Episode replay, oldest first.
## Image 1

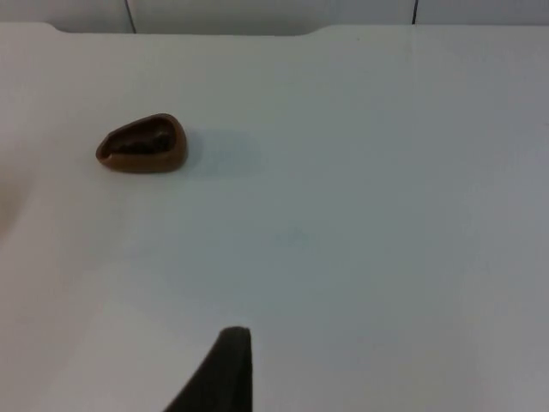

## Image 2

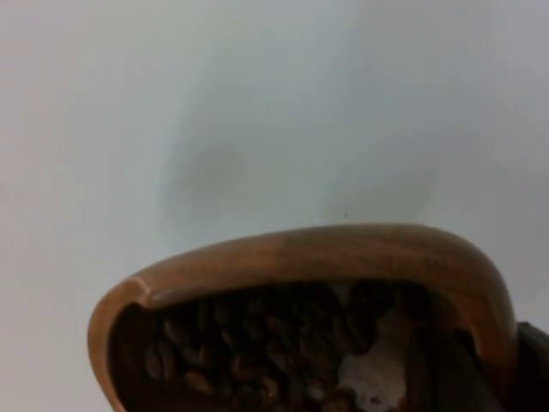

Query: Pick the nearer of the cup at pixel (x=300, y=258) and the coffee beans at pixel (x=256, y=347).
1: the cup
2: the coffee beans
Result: 1
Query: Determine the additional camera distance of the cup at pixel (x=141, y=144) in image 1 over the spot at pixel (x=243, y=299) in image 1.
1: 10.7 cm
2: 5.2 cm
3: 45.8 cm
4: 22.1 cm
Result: 1
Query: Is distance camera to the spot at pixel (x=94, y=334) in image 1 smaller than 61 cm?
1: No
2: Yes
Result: 2
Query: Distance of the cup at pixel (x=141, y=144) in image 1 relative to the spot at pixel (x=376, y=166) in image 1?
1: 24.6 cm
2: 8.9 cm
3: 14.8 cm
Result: 1
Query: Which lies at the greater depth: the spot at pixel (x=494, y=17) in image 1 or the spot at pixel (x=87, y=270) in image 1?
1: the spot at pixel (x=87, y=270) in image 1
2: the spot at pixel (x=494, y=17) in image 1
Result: 2
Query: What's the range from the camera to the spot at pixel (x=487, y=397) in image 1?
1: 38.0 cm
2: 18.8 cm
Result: 1
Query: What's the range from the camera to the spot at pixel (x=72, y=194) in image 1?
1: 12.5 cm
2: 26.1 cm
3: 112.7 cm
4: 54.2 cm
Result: 4
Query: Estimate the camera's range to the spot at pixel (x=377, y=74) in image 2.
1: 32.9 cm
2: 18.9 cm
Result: 2
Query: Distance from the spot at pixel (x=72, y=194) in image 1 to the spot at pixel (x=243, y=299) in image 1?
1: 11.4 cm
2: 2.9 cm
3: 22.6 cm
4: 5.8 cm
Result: 3
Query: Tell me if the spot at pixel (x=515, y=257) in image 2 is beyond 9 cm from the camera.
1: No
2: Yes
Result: 2
